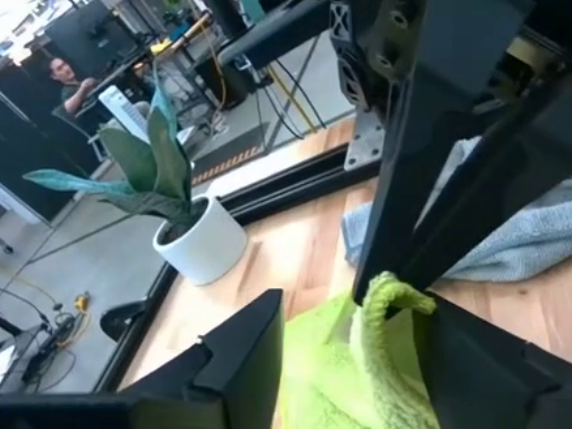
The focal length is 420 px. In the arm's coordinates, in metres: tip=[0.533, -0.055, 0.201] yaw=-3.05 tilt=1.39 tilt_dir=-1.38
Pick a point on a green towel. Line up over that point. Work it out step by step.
Green towel: pixel (356, 414)
Spot straight below the gripper: (361, 326)
Error right in the picture ≈ -0.068 m
Error up in the picture ≈ 0.096 m, ignoring height (the point only appears below the landing spot because of the viewpoint)
Picture right, in the arm's axes = (cos(yaw), sin(yaw)) = (cos(-3.05), sin(-3.05)) = (-0.996, -0.091)
Picture up, in the arm's axes = (-sin(yaw), cos(yaw)) = (0.091, -0.996)
Move = error right * picture right + error up * picture up = -0.068 * (-0.996, -0.091) + 0.096 * (0.091, -0.996) = (0.076, -0.089) m
Goal = tip + move = (0.533, -0.055) + (0.076, -0.089) = (0.609, -0.144) m
Length of the move = sqrt(0.076^2 + (-0.089)^2) = 0.117 m
Lined up before moving (within 0.02 m)? 0.117 >= 0.02, so no
